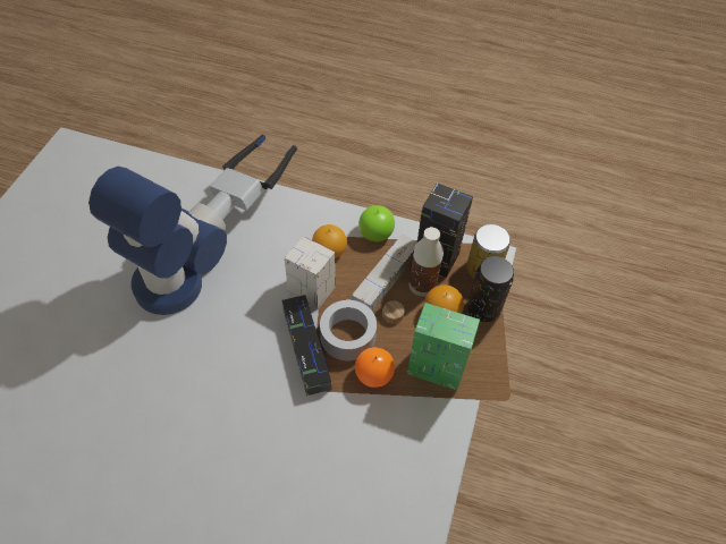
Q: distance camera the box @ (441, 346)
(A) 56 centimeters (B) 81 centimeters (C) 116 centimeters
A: C
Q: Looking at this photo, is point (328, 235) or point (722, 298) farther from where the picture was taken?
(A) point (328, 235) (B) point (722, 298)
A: B
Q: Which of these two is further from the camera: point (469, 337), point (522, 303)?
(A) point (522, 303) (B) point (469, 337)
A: A
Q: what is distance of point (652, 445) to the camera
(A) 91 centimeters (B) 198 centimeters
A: B
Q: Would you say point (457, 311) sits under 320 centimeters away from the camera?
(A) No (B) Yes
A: B
